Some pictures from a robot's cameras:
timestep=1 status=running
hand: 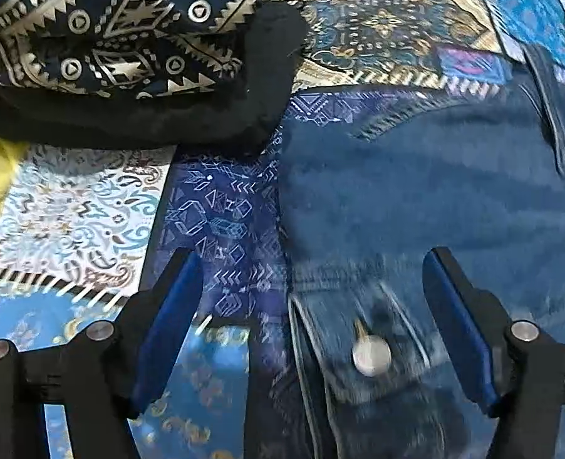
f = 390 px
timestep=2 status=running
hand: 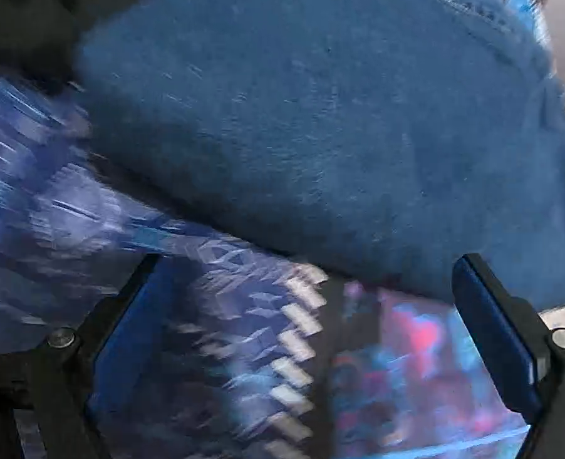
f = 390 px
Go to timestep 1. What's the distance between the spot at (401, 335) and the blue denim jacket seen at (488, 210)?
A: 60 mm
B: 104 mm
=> B
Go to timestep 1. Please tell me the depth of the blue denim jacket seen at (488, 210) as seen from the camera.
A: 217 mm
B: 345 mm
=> A
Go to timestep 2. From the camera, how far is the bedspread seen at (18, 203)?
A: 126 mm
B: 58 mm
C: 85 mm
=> A
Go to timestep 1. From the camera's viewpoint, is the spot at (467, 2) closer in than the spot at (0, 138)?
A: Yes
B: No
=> B
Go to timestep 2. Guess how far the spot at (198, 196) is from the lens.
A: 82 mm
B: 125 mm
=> B
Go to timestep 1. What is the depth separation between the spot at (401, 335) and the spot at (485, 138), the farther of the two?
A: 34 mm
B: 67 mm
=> B
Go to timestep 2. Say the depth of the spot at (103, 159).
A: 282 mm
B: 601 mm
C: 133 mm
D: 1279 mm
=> C
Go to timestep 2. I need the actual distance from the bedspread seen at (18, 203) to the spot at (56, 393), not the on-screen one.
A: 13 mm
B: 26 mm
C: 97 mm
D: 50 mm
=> C
